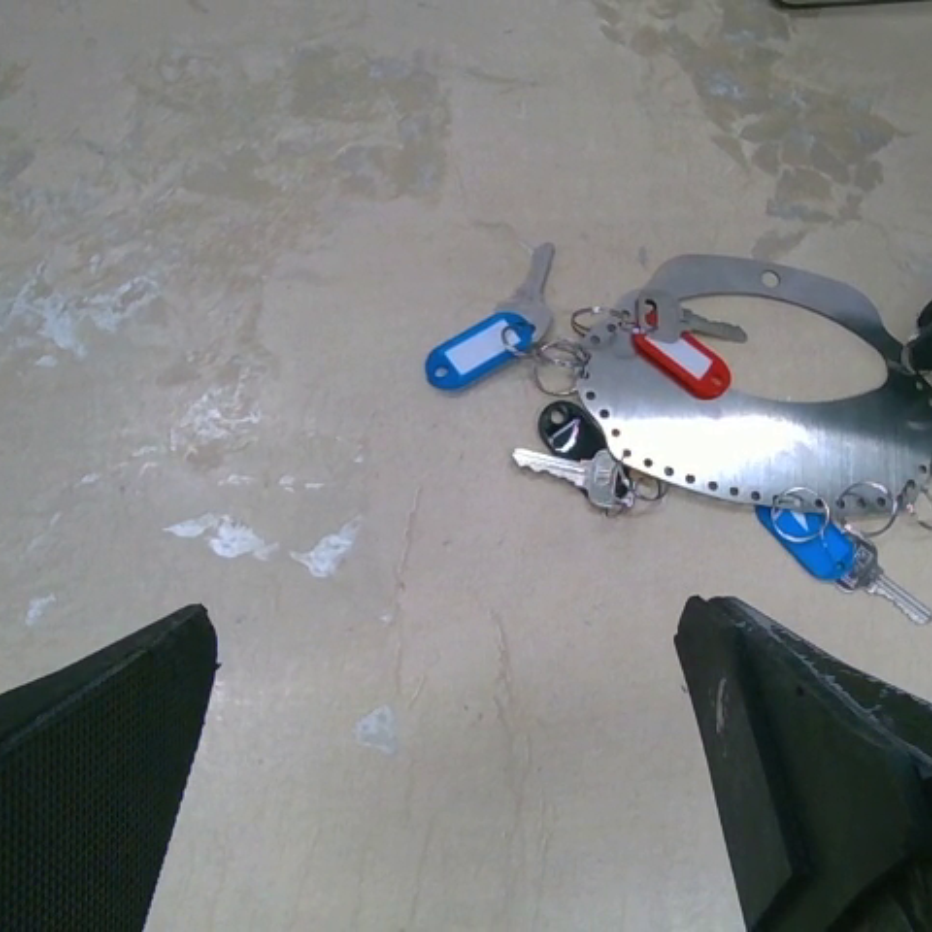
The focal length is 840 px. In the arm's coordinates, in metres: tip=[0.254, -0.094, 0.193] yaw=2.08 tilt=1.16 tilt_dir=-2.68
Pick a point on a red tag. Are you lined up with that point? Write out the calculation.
Red tag: at (680, 358)
Where the gripper would land if it went straight down: (430, 681)
Gap right in the image ~ 0.104 m
Gap up in the image ~ 0.138 m
Image right, in the arm's axes = (cos(yaw), sin(yaw)) = (cos(2.08), sin(2.08)) = (-0.487, 0.873)
Image up, in the arm's axes = (-sin(yaw), cos(yaw)) = (-0.873, -0.487)
Move = gap right * image right + gap up * image up = 0.104 * (-0.487, 0.873) + 0.138 * (-0.873, -0.487) = (-0.171, 0.024) m
Target = tip + move = (0.254, -0.094) + (-0.171, 0.024) = (0.083, -0.070) m
Distance to move = sqrt((-0.171)**2 + 0.024**2) = 0.173 m
Lined up (within 0.02 m)? 0.173 >= 0.02, so no
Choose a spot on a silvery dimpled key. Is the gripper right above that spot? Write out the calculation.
Silvery dimpled key: at (595, 474)
Where the gripper would land if it went straight down: (430, 681)
Gap right in the image ~ 0.065 m
Gap up in the image ~ 0.084 m
Image right, in the arm's axes = (cos(yaw), sin(yaw)) = (cos(2.08), sin(2.08)) = (-0.487, 0.873)
Image up, in the arm's axes = (-sin(yaw), cos(yaw)) = (-0.873, -0.487)
Move = gap right * image right + gap up * image up = 0.065 * (-0.487, 0.873) + 0.084 * (-0.873, -0.487) = (-0.105, 0.016) m
Target = tip + move = (0.254, -0.094) + (-0.105, 0.016) = (0.149, -0.078) m
Distance to move = sqrt((-0.105)**2 + 0.016**2) = 0.106 m
Lined up (within 0.02 m)? 0.106 >= 0.02, so no
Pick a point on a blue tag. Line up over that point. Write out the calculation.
Blue tag: at (498, 338)
Where the gripper would land if it went straight down: (430, 681)
Gap right in the image ~ 0.023 m
Gap up in the image ~ 0.140 m
Image right, in the arm's axes = (cos(yaw), sin(yaw)) = (cos(2.08), sin(2.08)) = (-0.487, 0.873)
Image up, in the arm's axes = (-sin(yaw), cos(yaw)) = (-0.873, -0.487)
Move = gap right * image right + gap up * image up = 0.023 * (-0.487, 0.873) + 0.140 * (-0.873, -0.487) = (-0.133, -0.048) m
Target = tip + move = (0.254, -0.094) + (-0.133, -0.048) = (0.121, -0.142) m
Distance to move = sqrt((-0.133)**2 + (-0.048)**2) = 0.141 m
Lined up before moving (within 0.02 m)? 0.141 >= 0.02, so no
